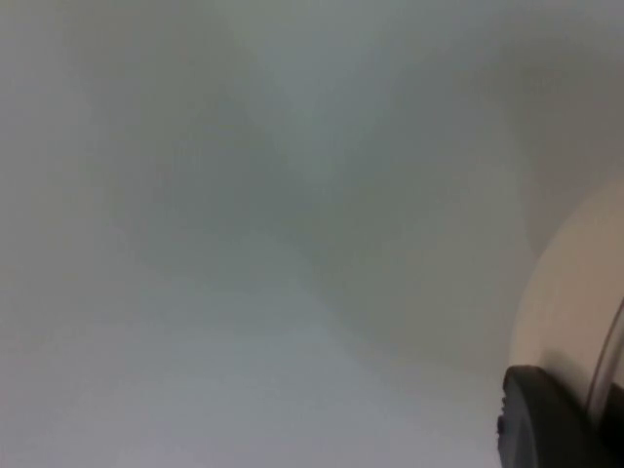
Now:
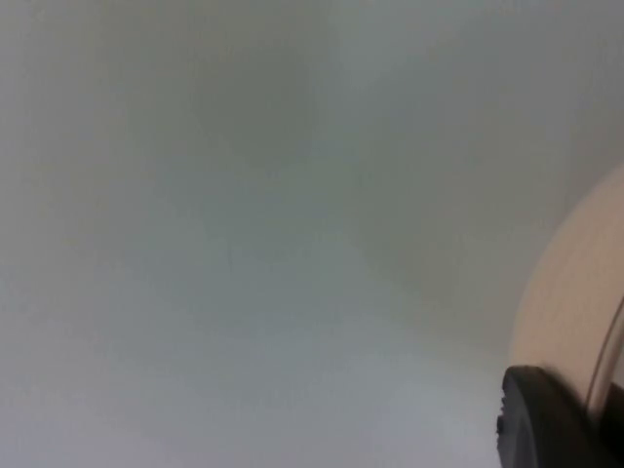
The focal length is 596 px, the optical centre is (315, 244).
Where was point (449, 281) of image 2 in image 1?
[371, 248]
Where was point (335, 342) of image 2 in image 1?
[290, 347]
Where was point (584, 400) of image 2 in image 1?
on the gripper
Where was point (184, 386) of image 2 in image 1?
[169, 442]
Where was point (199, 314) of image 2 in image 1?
[153, 371]
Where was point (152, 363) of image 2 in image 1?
[130, 432]
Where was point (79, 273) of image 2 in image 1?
[28, 377]
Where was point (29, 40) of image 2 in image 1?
out of view
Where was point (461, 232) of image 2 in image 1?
[362, 198]
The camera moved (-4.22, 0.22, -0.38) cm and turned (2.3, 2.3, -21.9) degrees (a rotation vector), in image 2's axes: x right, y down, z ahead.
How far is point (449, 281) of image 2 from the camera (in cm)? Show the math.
Same point in image 1: (371, 248)
Lens distortion: small
Corrected for the turn = (371, 248) rotated by (-2.3, -2.3, 21.9) degrees = (338, 287)
Shift in x = 338 - 449 = -111 px
Pixels from centre = 338 - 315 = 23 px
Depth = (focal length × move right - pixels from centre × move ahead) / shift = (596 × (-4.22) - 23 × (-0.38)) / (-111) = (-2515.12 - (-8.74)) / (-111) = -2506.38 / (-111) = 22.6 cm
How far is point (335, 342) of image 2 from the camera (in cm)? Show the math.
Same point in image 1: (290, 347)
Lens distortion: small
Corrected for the turn = (290, 347) rotated by (-2.3, -2.3, 21.9) degrees = (225, 350)
Shift in x = 225 - 335 = -110 px
Pixels from centre = 225 - 315 = -90 px
Depth = (focal length × move right - pixels from centre × move ahead) / shift = (596 × (-4.22) - (-90) × (-0.38)) / (-110) = (-2515.12 - 34.2) / (-110) = -2549.32 / (-110) = 23.2 cm
